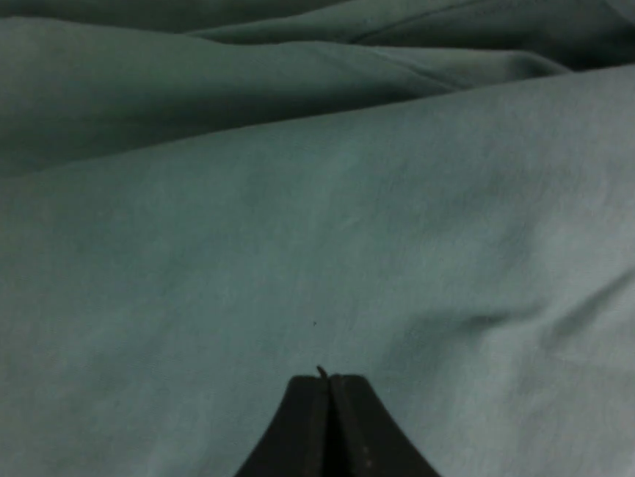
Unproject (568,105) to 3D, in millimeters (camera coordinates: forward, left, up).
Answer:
(191, -71, 38)

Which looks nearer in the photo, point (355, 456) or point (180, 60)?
point (355, 456)

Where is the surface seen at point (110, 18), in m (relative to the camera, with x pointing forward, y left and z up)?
(0.222, 0.069, 0.073)

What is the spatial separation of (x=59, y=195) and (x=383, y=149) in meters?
0.105

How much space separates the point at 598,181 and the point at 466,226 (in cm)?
3.9

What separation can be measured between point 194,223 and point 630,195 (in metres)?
0.131

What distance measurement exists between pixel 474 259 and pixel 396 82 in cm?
6.0

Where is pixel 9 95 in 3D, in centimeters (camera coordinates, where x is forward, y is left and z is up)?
(21.7, 10.0, 4.6)

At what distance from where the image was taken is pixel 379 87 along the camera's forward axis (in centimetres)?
21.1

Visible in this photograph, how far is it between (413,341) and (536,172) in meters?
0.064

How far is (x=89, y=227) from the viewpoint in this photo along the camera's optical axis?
213 mm

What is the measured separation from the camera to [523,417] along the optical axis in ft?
0.701

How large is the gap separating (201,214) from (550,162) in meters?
0.106

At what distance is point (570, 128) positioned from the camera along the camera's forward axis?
19.2 centimetres

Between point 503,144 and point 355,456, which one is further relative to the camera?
point 503,144

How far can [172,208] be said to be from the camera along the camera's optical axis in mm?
210

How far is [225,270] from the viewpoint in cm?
21.5

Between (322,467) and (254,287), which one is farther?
(254,287)

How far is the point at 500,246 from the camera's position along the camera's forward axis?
20.3cm

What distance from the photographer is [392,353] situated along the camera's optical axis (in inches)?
8.45

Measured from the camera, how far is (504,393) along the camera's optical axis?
0.213 meters
